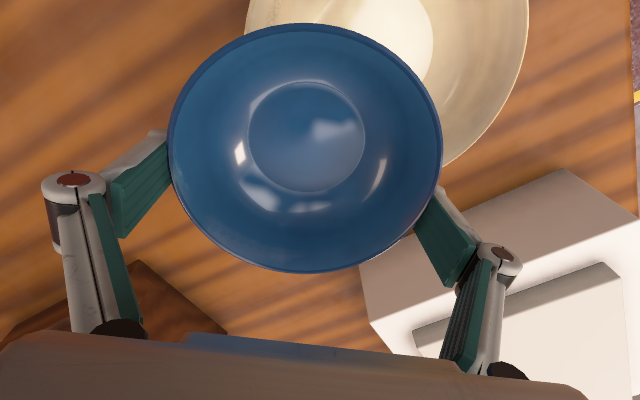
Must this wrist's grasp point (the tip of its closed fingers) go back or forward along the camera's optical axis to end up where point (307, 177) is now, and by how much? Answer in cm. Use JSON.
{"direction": "forward", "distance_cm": 3.3}

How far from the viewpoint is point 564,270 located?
0.272 metres

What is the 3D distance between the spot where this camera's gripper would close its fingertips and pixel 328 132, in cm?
3.7

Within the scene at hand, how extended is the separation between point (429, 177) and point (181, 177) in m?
0.122

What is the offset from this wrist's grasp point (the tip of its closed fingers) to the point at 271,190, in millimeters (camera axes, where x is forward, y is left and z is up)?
(34, 22, -3)

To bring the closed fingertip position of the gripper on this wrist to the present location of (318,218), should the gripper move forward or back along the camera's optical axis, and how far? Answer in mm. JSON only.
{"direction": "forward", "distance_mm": 38}

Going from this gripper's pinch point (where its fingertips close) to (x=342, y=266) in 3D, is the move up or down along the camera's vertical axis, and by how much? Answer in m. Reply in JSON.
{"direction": "down", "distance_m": 0.048}

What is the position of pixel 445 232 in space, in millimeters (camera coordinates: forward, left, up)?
(149, -58, -15)

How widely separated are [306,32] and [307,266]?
0.403 ft

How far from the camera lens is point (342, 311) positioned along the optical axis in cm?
42.8

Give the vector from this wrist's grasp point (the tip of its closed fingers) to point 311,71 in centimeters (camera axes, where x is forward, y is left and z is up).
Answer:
(-0.4, -0.5, 5.7)

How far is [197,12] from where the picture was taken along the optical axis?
0.241 metres

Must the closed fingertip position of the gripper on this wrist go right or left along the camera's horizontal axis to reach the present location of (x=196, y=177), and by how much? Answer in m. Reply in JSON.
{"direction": "left", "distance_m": 0.055}

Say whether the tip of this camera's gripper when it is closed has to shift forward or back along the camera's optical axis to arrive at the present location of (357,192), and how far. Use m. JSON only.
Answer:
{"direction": "forward", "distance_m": 0.033}

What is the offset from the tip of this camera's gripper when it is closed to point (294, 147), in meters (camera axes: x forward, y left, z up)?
(0.022, 0.006, 0.022)

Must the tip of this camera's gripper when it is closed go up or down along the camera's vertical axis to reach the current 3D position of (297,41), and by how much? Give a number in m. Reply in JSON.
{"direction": "up", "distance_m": 0.059}

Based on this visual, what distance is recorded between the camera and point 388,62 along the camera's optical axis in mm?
133

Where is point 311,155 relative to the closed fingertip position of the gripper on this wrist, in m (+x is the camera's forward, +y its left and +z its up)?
(0.025, -0.004, 0.018)

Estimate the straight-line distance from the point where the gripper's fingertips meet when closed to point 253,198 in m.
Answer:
0.045

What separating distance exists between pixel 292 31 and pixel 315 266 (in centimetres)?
12.4
